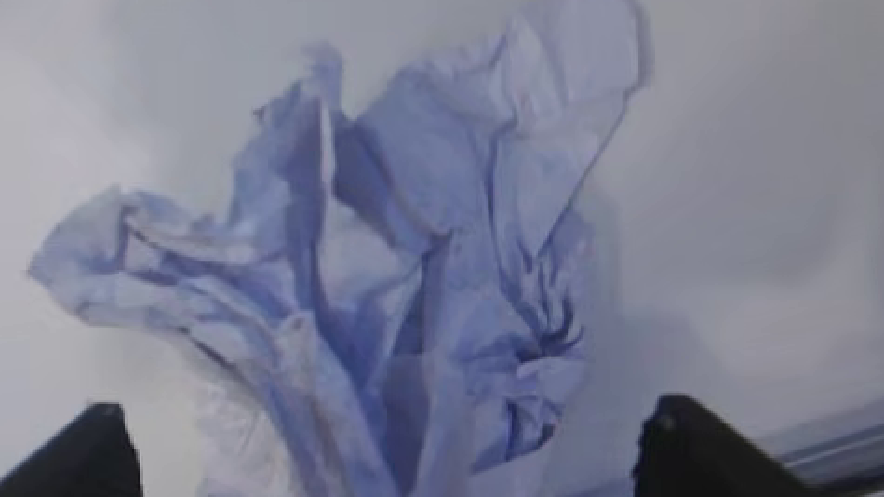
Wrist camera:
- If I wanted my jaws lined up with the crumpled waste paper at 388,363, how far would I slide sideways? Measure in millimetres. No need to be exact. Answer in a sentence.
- Measured sideways from the fingers, the position of the crumpled waste paper at 388,363 is 1 millimeter right.
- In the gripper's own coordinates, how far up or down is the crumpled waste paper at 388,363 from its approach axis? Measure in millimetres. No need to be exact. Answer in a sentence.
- Seen from the wrist camera, the crumpled waste paper at 388,363 sits off the gripper axis vertically, at 6 millimeters up.
